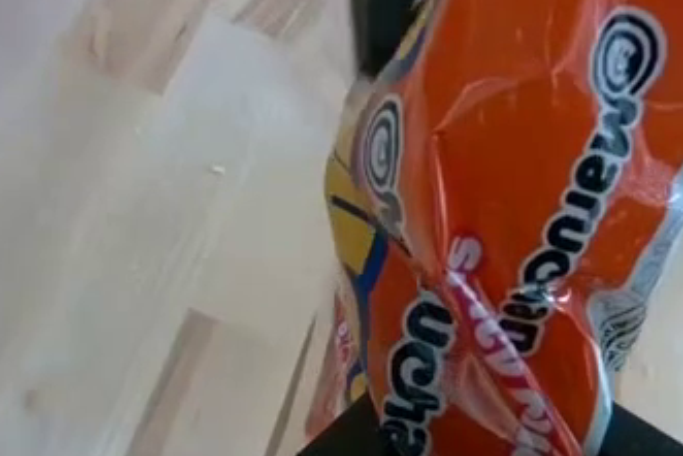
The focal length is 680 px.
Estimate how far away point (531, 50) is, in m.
0.066
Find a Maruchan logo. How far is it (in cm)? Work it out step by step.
Location: (628, 54)
Endpoints: (522, 351), (643, 11)
Apparent size = sqrt((643 - 522)**2 + (351 - 11)**2) = 361 px
Real size ~ 3.6 cm
Distance from the camera = focal length * real size / apparent size = 680 * 3.6 / 361 = 6.8 cm
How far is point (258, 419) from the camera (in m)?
0.239
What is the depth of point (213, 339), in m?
0.244
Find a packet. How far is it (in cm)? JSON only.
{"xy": [531, 141], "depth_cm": 6.7}
